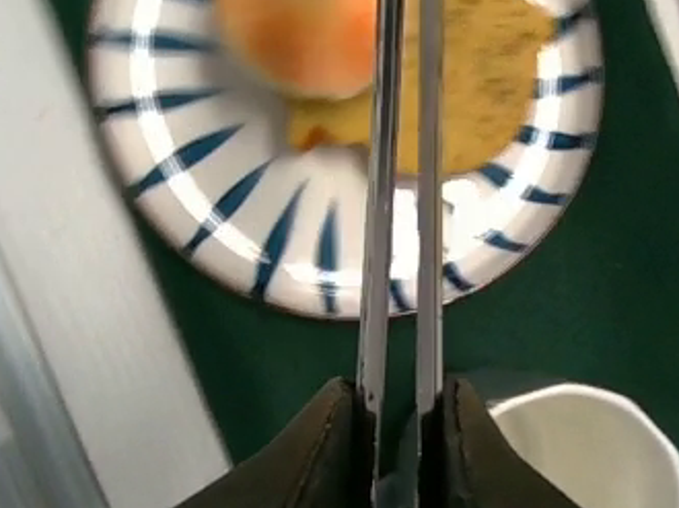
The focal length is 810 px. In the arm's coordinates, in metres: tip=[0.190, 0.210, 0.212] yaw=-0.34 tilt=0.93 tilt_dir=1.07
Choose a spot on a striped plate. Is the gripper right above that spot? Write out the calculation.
Striped plate: pixel (266, 219)
Spot straight below the gripper: (323, 358)
Gap right in the picture ~ -0.024 m
Gap up in the picture ~ 0.056 m
Picture right, in the arm's axes = (cos(yaw), sin(yaw)) = (cos(-0.34), sin(-0.34)) = (0.943, -0.333)
Picture up, in the arm's axes = (-sin(yaw), cos(yaw)) = (0.333, 0.943)
Move = gap right * picture right + gap up * picture up = -0.024 * (0.943, -0.333) + 0.056 * (0.333, 0.943) = (-0.004, 0.061) m
Target = tip + move = (0.190, 0.210) + (-0.004, 0.061) = (0.186, 0.271) m
Length of the move = sqrt((-0.004)**2 + 0.061**2) = 0.061 m
Lined up (within 0.02 m)? 0.061 >= 0.02, so no
